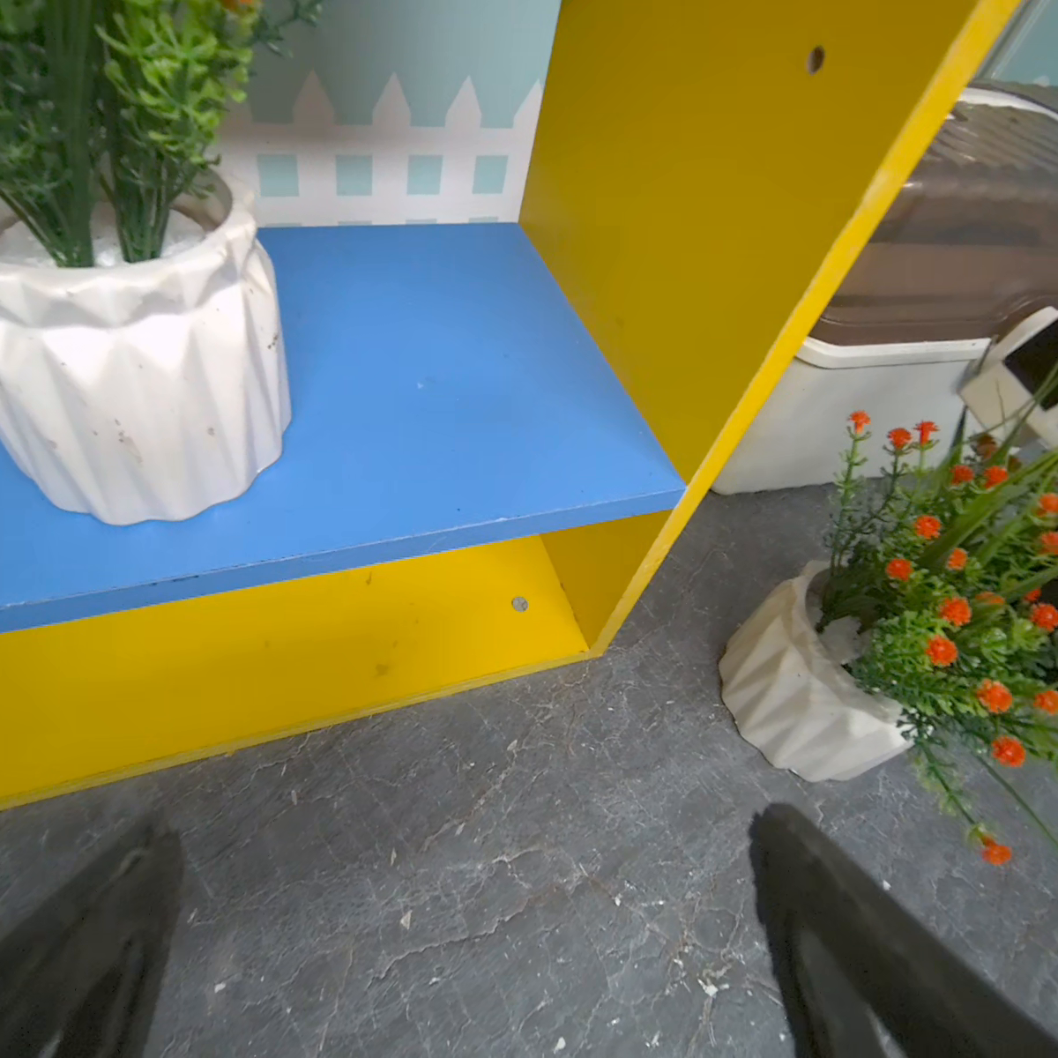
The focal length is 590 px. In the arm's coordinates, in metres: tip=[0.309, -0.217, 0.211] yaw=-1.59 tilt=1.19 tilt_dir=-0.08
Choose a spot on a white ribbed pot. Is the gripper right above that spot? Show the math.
White ribbed pot: pixel (122, 368)
Where the gripper would land: (392, 978)
Offset right in the image: about -0.088 m
Offset up in the image: about 0.101 m
Image right, in the arm's axes = (cos(yaw), sin(yaw)) = (cos(-1.59), sin(-1.59)) = (-0.019, -1.000)
Image up, in the arm's axes = (-sin(yaw), cos(yaw)) = (1.000, -0.019)
Move = offset right * image right + offset up * image up = -0.088 * (-0.019, -1.000) + 0.101 * (1.000, -0.019) = (0.103, 0.086) m
Target = tip + move = (0.309, -0.217) + (0.103, 0.086) = (0.412, -0.131) m
Distance to move = sqrt(0.103^2 + 0.086^2) = 0.134 m
Lined up (within 0.02 m)? 0.134 >= 0.02, so no
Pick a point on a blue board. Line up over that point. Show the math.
Blue board: pixel (469, 431)
Where the gripper would land: (392, 978)
Offset right in the image: about 0.012 m
Offset up in the image: about 0.155 m
Image right, in the arm's axes = (cos(yaw), sin(yaw)) = (cos(-1.59), sin(-1.59)) = (-0.019, -1.000)
Image up, in the arm's axes = (-sin(yaw), cos(yaw)) = (1.000, -0.019)
Move = offset right * image right + offset up * image up = 0.012 * (-0.019, -1.000) + 0.155 * (1.000, -0.019) = (0.155, -0.015) m
Target = tip + move = (0.309, -0.217) + (0.155, -0.015) = (0.464, -0.232) m
Distance to move = sqrt(0.155^2 + (-0.015)^2) = 0.156 m
Lined up before moving (within 0.02 m)? 0.156 >= 0.02, so no
